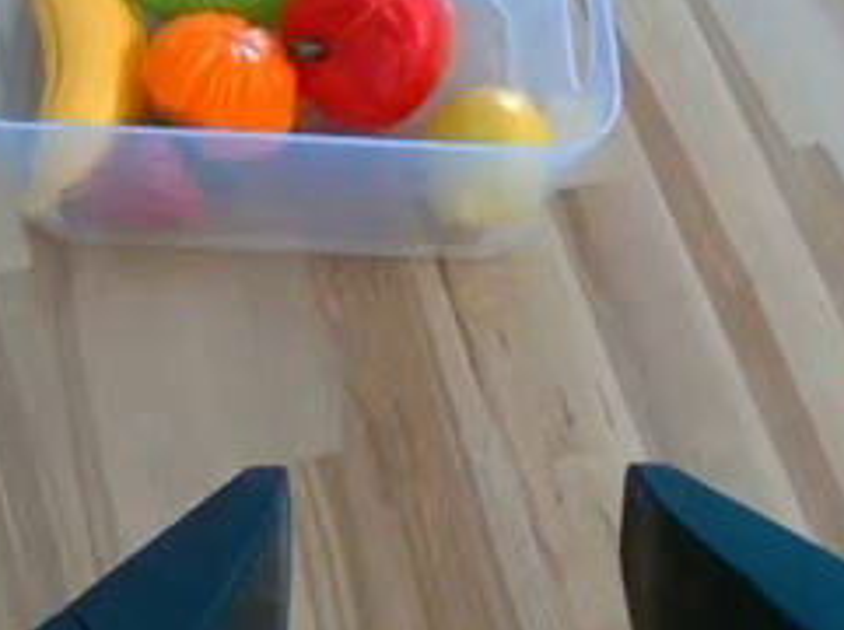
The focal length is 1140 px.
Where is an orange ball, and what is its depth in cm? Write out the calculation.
Position in the image: (218, 71)
Edges: (138, 71), (295, 71)
Apparent size = 295 - 138 = 157 px
True size ≈ 5.2 cm
Distance from the camera = focal length · true size / apparent size = 1140 · 5.2 / 157 = 37.8 cm
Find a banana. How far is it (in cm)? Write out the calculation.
Position in the image: (85, 54)
Edges: (43, 85), (141, 88)
Apparent size = √((141 - 43)² + (88 - 85)²) = 98 px
True size ≈ 3.2 cm
Distance from the camera = focal length · true size / apparent size = 1140 · 3.2 / 98 = 37.2 cm
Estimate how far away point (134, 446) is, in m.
0.356
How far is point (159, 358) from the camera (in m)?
0.370
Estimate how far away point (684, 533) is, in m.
0.088
